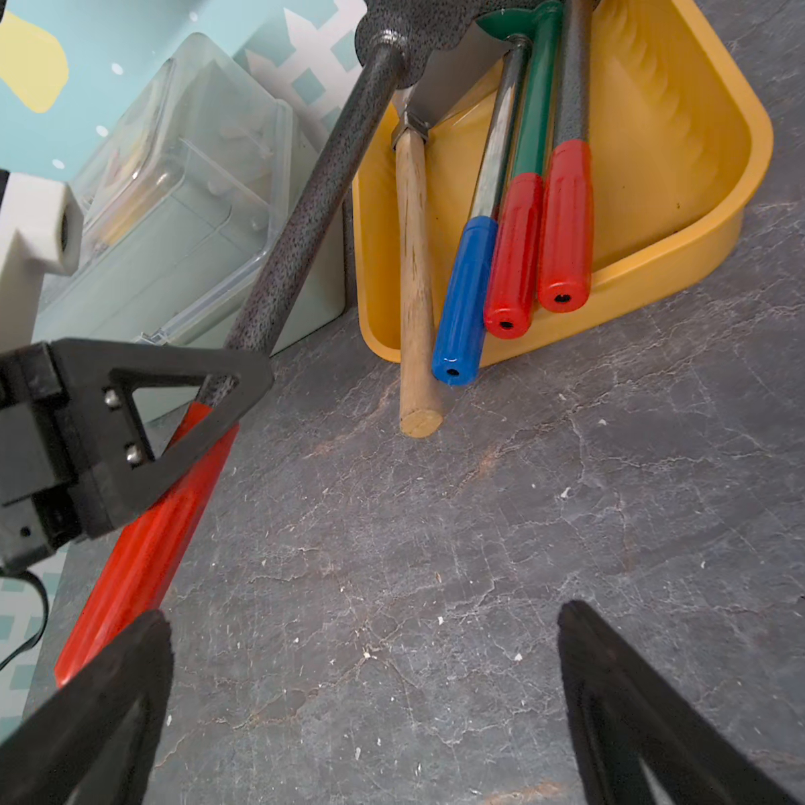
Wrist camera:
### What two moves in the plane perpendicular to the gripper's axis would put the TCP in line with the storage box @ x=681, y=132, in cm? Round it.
To center the storage box @ x=681, y=132 on the tool axis, the gripper moves 22 cm to the right and 10 cm up.

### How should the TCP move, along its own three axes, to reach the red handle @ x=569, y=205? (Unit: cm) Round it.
In the end effector's own frame, reaching the red handle @ x=569, y=205 takes a move of 11 cm to the right, 6 cm up and 20 cm forward.

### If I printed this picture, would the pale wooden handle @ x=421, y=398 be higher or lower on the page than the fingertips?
In the picture, the pale wooden handle @ x=421, y=398 appears higher than the fingertips.

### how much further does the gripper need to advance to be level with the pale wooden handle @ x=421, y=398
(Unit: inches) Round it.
Estimated 6 in.

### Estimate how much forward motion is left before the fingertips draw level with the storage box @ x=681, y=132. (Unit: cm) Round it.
29 cm.

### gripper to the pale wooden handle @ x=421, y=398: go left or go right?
Looks like right.

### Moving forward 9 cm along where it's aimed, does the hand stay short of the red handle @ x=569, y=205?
yes

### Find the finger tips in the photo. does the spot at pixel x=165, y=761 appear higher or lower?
In the photo, the spot at pixel x=165, y=761 appears lower than the finger tips.

